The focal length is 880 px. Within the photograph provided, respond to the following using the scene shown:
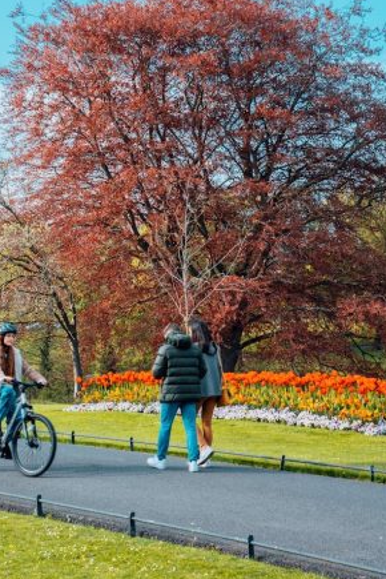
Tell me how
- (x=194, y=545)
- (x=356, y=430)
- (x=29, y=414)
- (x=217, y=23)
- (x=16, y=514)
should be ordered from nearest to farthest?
1. (x=194, y=545)
2. (x=16, y=514)
3. (x=29, y=414)
4. (x=356, y=430)
5. (x=217, y=23)

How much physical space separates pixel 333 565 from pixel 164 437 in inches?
196

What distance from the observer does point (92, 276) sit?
2463 centimetres

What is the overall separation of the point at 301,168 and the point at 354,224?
228 cm

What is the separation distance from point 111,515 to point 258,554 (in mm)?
1792

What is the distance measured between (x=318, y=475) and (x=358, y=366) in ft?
42.8

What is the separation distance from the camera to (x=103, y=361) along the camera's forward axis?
36.8 metres

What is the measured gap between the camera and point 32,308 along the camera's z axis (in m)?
30.6

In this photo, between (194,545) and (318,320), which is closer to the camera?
(194,545)

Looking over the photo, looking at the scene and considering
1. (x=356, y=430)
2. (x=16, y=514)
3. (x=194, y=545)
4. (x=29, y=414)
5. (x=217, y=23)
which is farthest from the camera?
(x=217, y=23)

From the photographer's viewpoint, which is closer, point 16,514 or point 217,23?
point 16,514

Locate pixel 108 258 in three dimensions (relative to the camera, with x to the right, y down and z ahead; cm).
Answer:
(-236, -86, 2452)

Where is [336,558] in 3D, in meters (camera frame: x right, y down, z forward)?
(1.17, 2.20, 7.36)

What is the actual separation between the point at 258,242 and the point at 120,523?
47.1ft

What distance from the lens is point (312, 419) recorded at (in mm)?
16633

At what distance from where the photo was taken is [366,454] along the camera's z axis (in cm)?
1341

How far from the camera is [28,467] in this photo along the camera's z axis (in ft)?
37.8

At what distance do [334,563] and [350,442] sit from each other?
788 cm

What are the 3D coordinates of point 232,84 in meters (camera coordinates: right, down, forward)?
(1.07, -5.58, 23.74)

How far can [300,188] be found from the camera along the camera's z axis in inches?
960

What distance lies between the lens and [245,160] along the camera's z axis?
24463mm

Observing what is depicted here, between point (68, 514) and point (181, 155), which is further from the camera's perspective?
point (181, 155)

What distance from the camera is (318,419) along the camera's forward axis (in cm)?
1657
